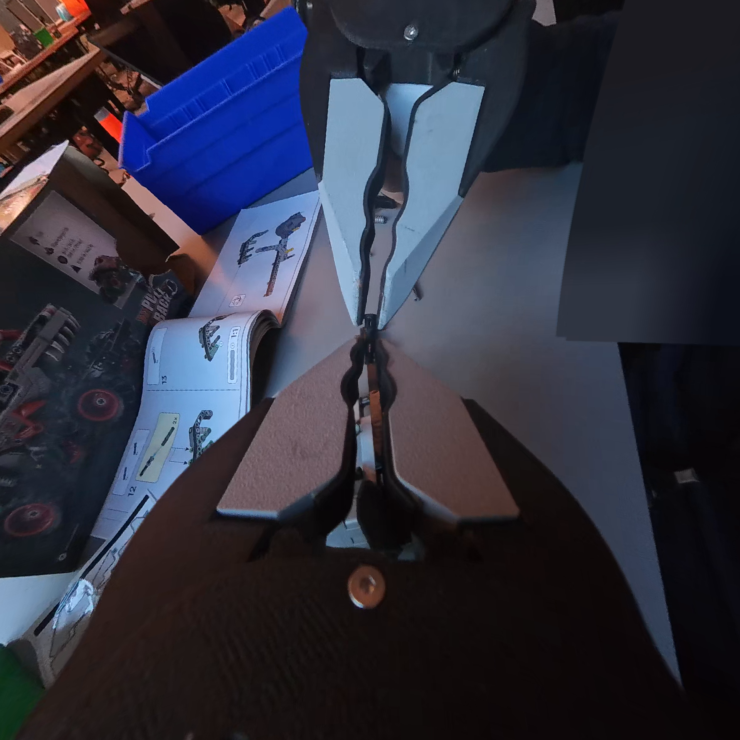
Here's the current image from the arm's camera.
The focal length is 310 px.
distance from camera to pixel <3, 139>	45.7 inches
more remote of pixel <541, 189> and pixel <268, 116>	pixel <268, 116>
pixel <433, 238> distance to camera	5.2 inches
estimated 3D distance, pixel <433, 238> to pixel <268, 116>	13.4 inches
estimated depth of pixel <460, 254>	10.3 inches
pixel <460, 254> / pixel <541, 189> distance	3.6 inches
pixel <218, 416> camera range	9.8 inches
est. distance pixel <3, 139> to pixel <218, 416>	70.4 inches
